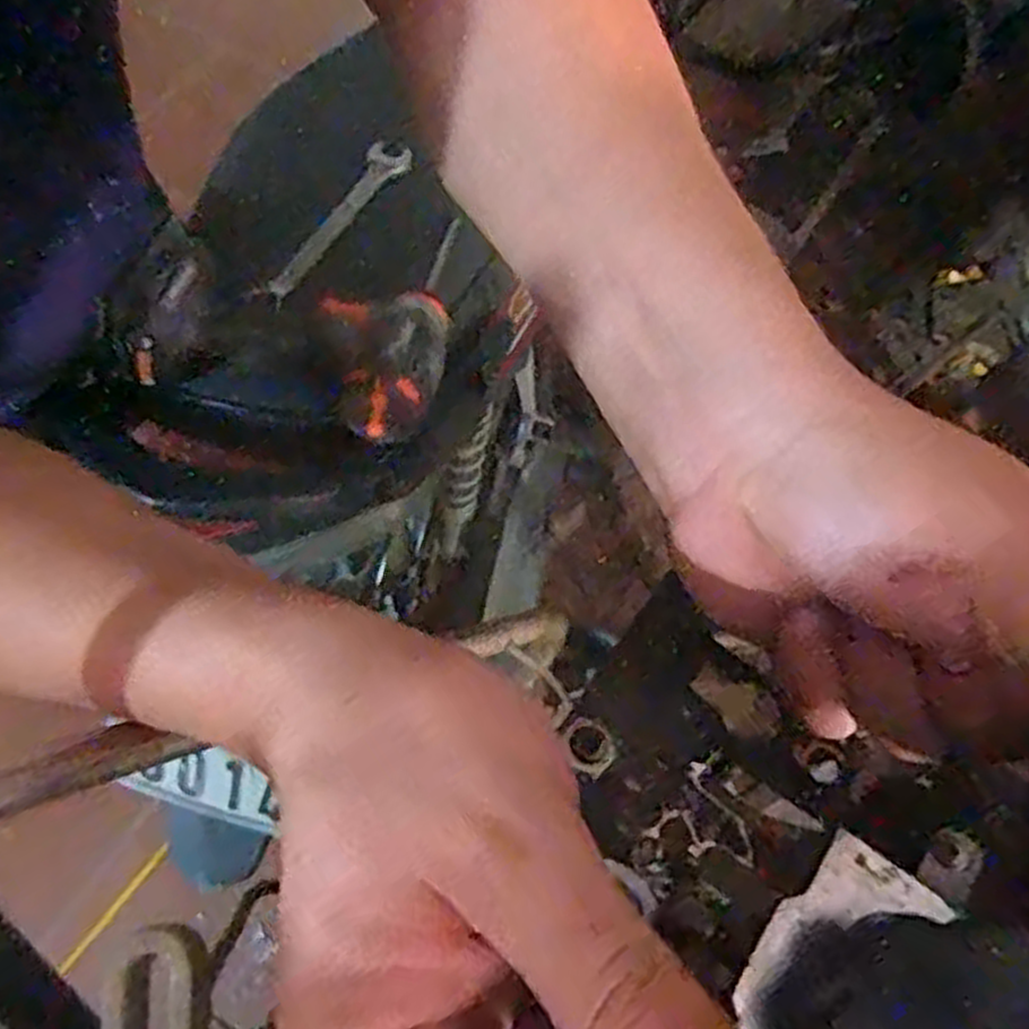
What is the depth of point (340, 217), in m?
0.69
